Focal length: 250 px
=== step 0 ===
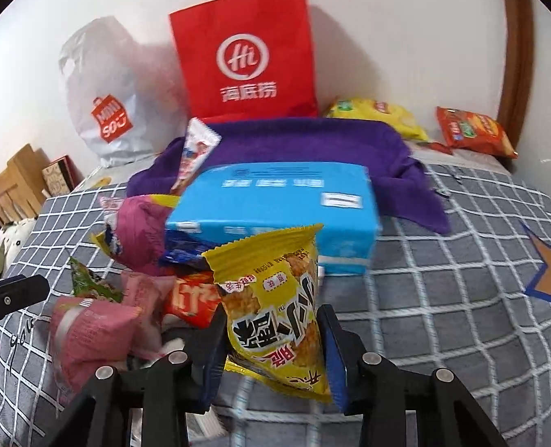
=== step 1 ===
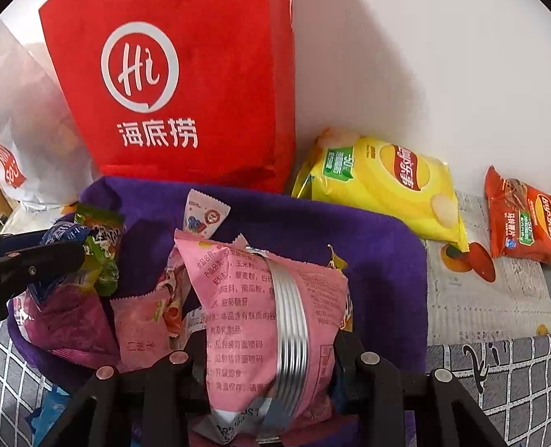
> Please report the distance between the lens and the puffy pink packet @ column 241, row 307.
7.2 cm
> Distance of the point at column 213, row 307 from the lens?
7.5 cm
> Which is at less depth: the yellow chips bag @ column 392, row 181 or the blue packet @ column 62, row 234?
The blue packet
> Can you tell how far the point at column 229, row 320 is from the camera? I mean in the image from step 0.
7.6 cm
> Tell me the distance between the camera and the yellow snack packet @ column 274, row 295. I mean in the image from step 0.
8.0 cm
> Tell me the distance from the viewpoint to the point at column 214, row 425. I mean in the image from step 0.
9.5 cm
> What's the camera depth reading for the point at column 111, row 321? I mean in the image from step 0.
12.0 cm
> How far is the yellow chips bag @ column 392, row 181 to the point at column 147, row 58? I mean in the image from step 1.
23.5 cm
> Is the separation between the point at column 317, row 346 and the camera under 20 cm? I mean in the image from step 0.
Yep
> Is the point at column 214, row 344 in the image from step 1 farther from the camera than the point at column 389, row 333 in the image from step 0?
Nope
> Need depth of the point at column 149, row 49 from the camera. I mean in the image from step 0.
40.3 cm
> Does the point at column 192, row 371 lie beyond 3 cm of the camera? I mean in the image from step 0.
Yep
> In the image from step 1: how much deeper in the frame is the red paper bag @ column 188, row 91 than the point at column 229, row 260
8.0 cm
